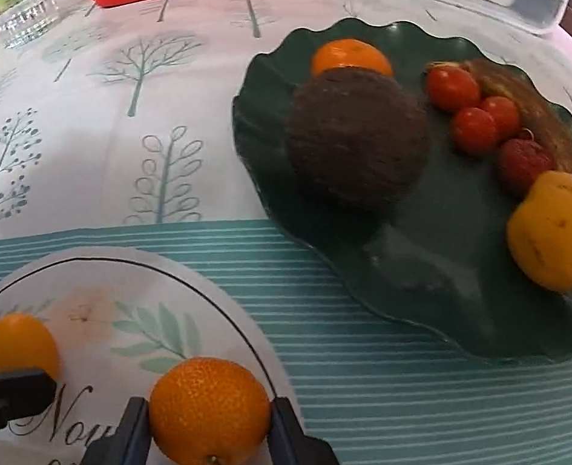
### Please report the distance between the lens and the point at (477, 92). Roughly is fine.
195 millimetres.

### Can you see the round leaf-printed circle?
Yes.

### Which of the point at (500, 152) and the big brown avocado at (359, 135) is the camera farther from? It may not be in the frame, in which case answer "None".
The point at (500, 152).

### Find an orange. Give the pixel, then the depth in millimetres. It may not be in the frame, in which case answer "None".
(208, 413), 93 millimetres

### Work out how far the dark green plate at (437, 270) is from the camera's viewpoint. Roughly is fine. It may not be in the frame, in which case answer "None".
154 millimetres.

